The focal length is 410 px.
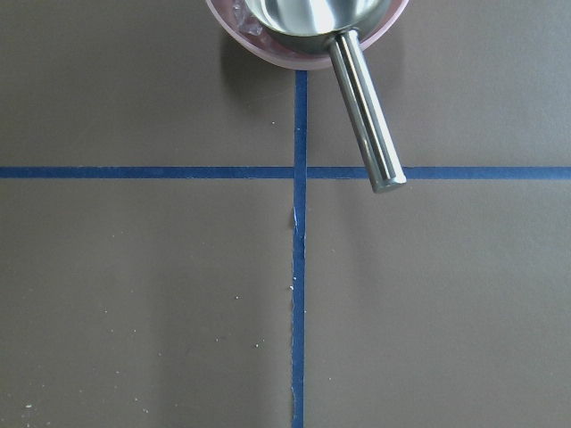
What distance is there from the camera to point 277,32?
0.25 m

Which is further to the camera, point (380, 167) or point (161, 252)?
point (161, 252)

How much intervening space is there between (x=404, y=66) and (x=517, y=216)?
0.495ft

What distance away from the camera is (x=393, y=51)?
336 mm

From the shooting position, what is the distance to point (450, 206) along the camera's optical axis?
1.093 ft

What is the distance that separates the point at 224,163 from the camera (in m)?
0.34

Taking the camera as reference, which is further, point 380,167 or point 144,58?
point 144,58

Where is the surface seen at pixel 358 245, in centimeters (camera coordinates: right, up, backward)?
(5.9, -2.7, -33.8)

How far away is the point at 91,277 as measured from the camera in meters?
0.35

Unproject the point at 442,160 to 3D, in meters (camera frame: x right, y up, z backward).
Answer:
(0.126, 0.042, -0.334)

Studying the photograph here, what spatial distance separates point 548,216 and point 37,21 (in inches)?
18.03

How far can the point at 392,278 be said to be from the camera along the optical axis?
0.34 metres

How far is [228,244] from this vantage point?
0.34 metres

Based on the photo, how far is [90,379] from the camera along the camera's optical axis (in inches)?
13.81

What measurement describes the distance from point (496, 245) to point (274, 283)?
0.596 ft

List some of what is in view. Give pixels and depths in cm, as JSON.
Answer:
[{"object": "pink bowl", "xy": [285, 61], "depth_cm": 28.5}, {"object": "polished steel scoop", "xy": [361, 106], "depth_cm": 23.3}]

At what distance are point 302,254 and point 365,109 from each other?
14.6 cm
